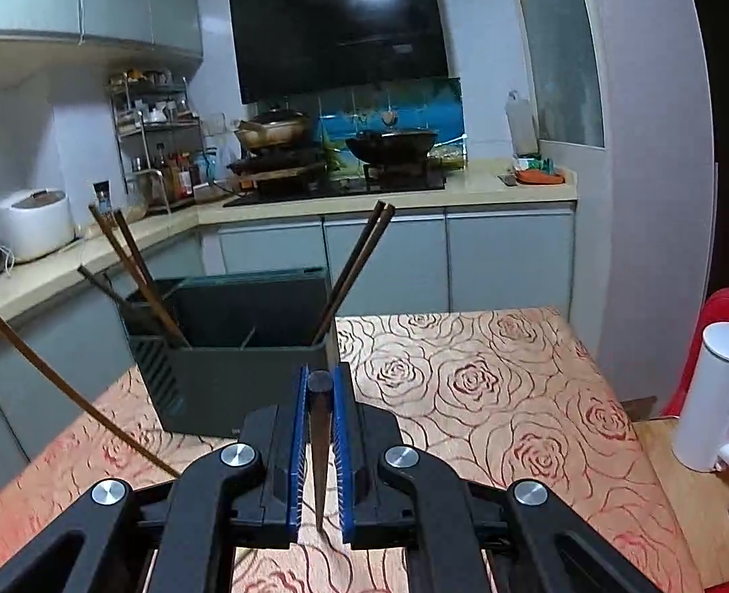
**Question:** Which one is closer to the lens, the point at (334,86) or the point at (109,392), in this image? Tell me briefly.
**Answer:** Closer: the point at (109,392)

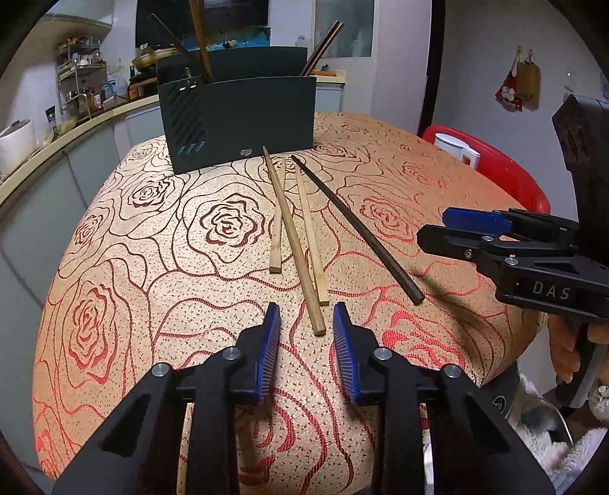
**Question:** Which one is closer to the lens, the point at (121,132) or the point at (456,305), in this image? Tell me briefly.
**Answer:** Closer: the point at (456,305)

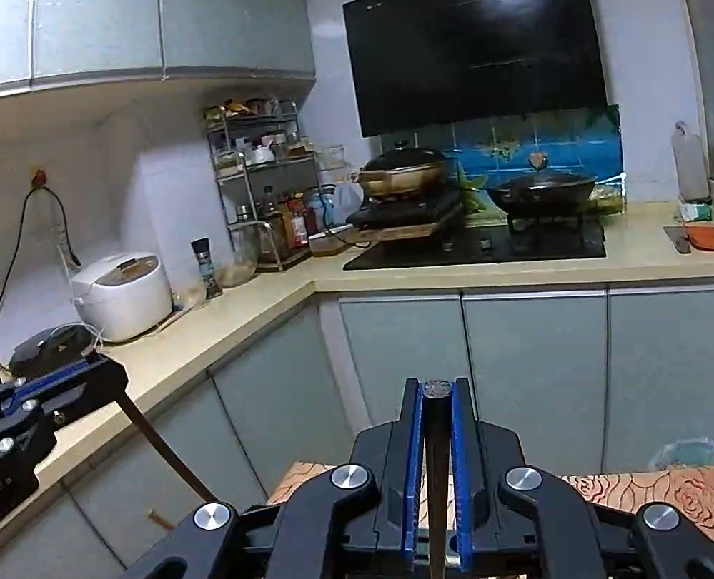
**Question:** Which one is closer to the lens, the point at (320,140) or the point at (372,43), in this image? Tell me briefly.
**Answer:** Closer: the point at (372,43)

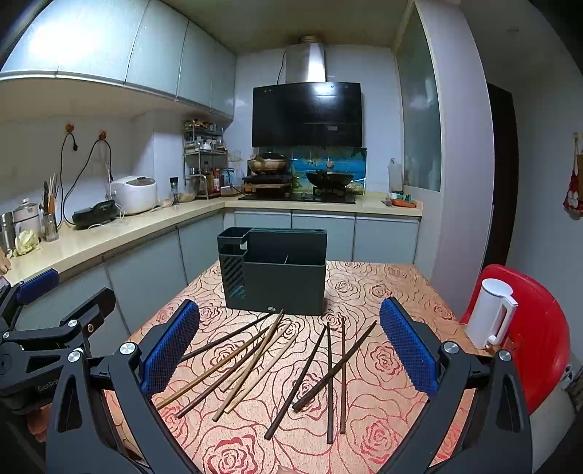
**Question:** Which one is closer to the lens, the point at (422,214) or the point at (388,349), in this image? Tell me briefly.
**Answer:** Closer: the point at (388,349)

